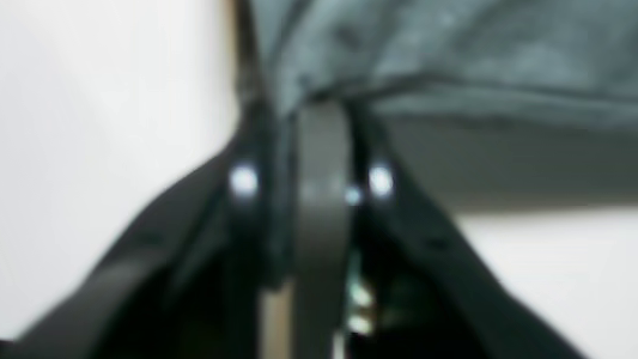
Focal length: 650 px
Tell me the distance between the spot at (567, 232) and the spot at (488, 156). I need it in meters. 0.026 meters.
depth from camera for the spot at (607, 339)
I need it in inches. 6.1 inches.
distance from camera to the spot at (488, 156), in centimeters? 14.9 centimeters.
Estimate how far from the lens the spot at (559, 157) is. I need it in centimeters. 14.8 centimeters.
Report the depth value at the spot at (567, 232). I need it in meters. 0.152 meters.
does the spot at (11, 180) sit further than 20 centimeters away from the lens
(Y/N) N.
